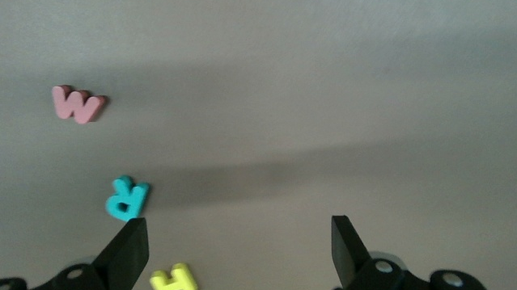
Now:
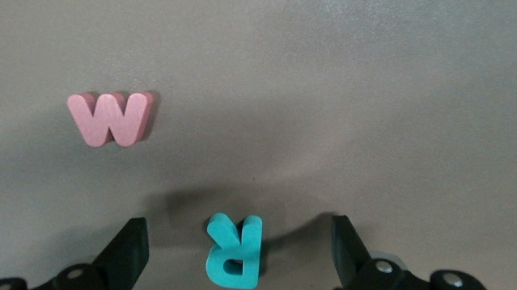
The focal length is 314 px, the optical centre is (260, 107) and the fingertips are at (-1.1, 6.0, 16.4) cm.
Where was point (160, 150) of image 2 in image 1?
[100, 131]
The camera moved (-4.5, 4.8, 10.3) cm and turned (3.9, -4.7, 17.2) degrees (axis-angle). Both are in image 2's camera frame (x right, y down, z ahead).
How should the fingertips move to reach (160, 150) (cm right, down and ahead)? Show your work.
Match in image 1: (100, 131)
Lens distortion: small
Without the rotation = (100, 131) rotated by (-3.9, 4.7, -17.2) degrees = (146, 193)
Disparity in y = 193 − 150 = 43 px
Pixels from centre = 193 − 107 = 86 px
Depth = (focal length × move down − pixels from centre × move ahead) ÷ disparity = (314 × 4.8 − 86 × 10.3) ÷ 43 = (1507.2 − 885.8) ÷ 43 = 621.4 ÷ 43 = 14.5 cm
Right of the camera = (x − centre x) × depth ÷ focal length = (160 − 260) × 14.5 ÷ 314 = -4.6 cm
Down from the camera = (y − centre y) × depth ÷ focal length = (150 − 107) × 14.5 ÷ 314 = 2.0 cm
From the fingertips = (right, down, depth) − fingertips = (-4.6, 2.0, 14.5) − (-1.1, 6.0, 16.4) = (-3.5, -4.0, -1.9) cm
Between the fingers? no
